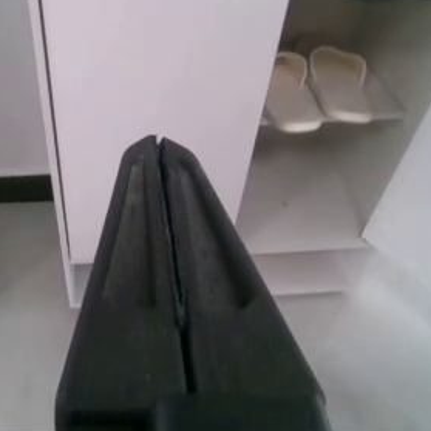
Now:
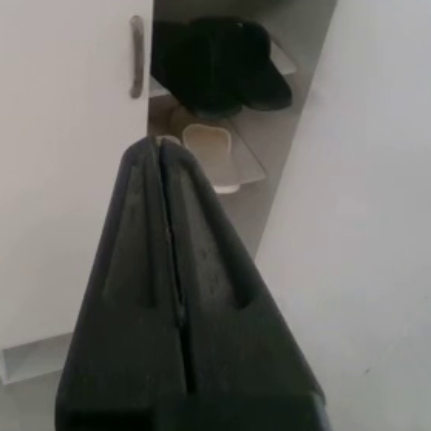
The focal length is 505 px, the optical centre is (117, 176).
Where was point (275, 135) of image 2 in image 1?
[425, 61]
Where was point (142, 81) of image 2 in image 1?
out of view
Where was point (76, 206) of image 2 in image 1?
[188, 91]
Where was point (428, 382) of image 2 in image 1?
out of view
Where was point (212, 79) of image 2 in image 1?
out of view
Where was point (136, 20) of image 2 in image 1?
out of view
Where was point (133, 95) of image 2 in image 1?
out of view
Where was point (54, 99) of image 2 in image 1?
out of view
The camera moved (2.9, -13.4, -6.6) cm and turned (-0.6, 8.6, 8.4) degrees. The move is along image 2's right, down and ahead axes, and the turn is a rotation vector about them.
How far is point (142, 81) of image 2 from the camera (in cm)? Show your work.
Same point in image 1: out of view, so can't triangulate
Estimated depth ≈ 49.2 cm
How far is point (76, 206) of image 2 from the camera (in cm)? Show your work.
Same point in image 1: (188, 91)
Lens distortion: small
Corrected for the turn = (188, 91) rotated by (0.6, -8.6, -8.4) degrees = (99, 82)
Disparity in y = 82 - 206 = -124 px
Pixels from centre = 82 - 176 = -94 px
Depth = (focal length × move down - pixels from centre × move ahead) / disparity = (505 × (-13.4) - (-94) × (-6.6)) / (-124) = (-6767 - 620.4) / (-124) = -7387.4 / (-124) = 59.6 cm
